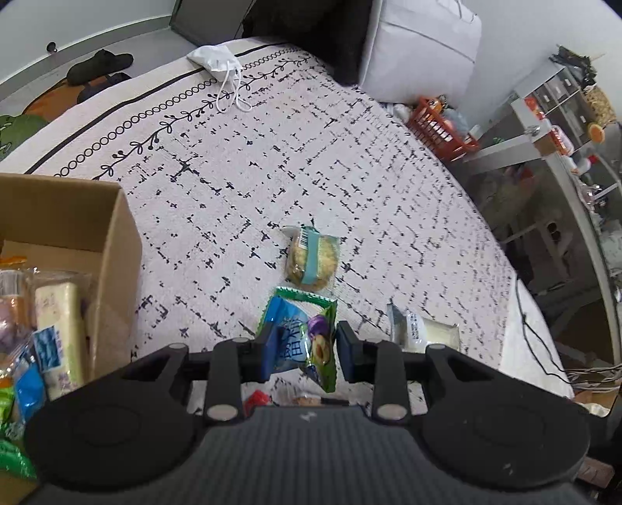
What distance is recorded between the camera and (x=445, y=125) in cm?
45.9

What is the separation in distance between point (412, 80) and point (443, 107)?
0.119 meters

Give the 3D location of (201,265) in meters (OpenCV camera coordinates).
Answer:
(-0.092, 0.006, 0.240)

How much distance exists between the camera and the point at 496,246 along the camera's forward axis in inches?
19.71

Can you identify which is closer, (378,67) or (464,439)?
(464,439)

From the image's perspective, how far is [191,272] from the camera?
234 mm

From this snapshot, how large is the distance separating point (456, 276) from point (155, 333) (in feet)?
1.282

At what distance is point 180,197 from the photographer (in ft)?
0.822

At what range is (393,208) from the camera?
382 millimetres

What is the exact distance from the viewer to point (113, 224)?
125 mm

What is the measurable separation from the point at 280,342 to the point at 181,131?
10.36 inches

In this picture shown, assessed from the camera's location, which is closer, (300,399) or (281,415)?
(281,415)

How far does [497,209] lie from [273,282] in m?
0.789

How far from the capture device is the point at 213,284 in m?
0.239

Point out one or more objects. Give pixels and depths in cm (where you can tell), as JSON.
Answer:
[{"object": "white face mask", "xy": [215, 59], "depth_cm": 29.7}, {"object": "cardboard box", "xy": [116, 249], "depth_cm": 13.1}, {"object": "teal band", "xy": [311, 258]}, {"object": "red wrapper", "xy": [256, 398]}, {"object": "patterned bedspread", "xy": [311, 164], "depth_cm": 34.0}]

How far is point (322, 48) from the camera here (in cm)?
41.8

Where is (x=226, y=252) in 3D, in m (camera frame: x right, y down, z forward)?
(-0.073, -0.006, 0.255)

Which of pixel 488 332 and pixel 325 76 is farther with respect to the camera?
pixel 325 76
